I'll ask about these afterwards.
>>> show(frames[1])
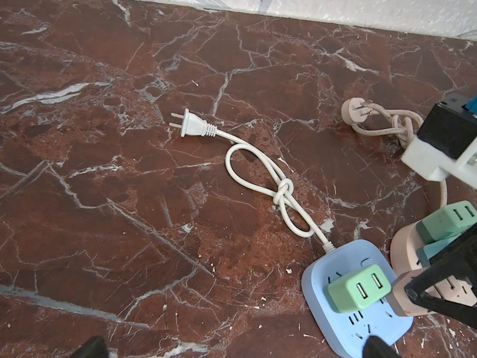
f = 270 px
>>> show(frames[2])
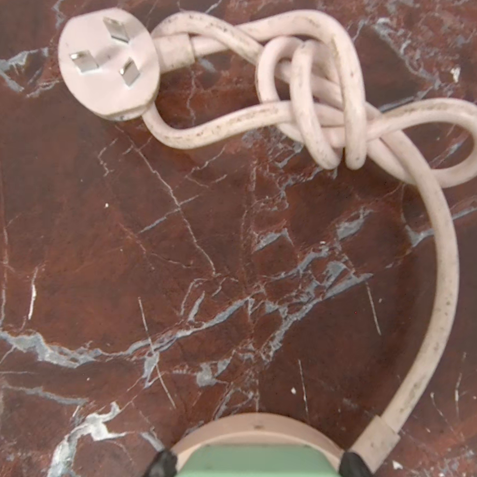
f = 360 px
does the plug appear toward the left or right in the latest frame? Left.
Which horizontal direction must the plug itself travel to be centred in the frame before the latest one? Left.
